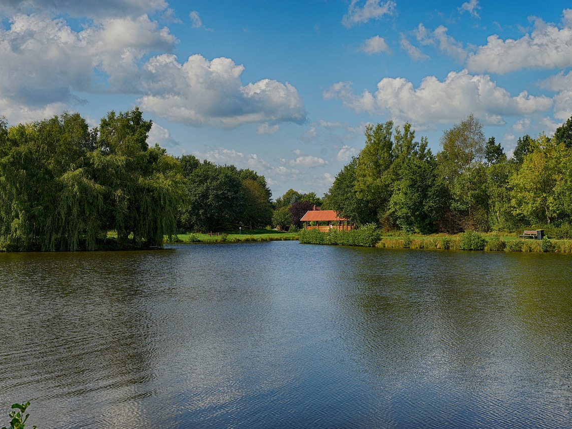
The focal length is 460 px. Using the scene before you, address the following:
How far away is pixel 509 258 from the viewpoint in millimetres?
29047

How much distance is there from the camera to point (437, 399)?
645cm

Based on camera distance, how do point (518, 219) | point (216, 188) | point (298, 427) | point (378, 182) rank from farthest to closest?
point (216, 188) → point (378, 182) → point (518, 219) → point (298, 427)

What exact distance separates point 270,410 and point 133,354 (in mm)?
3781

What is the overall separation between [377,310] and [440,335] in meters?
3.14

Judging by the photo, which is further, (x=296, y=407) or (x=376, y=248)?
(x=376, y=248)

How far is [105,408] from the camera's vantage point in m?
6.22

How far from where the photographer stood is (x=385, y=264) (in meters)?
26.9

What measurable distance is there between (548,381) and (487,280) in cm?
1261

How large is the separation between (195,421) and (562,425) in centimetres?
451

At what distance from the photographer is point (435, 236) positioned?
150 feet

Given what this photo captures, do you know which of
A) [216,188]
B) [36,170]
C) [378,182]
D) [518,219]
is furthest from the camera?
[216,188]

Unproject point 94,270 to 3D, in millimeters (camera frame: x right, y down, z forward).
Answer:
(-9479, 2789, 23095)

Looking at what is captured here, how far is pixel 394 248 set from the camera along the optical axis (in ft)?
137

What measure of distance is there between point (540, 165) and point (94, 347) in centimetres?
4044

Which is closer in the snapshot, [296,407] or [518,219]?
[296,407]

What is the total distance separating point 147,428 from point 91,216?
1302 inches

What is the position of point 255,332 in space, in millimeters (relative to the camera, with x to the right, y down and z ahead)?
(-684, 2690, 10534)

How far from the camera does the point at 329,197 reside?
206ft

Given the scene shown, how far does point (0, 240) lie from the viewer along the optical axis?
114 feet

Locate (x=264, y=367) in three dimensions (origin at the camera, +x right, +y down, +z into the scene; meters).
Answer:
(-0.36, 2.64, 7.99)

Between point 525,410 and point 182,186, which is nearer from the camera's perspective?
point 525,410

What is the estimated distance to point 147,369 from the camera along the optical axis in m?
7.91
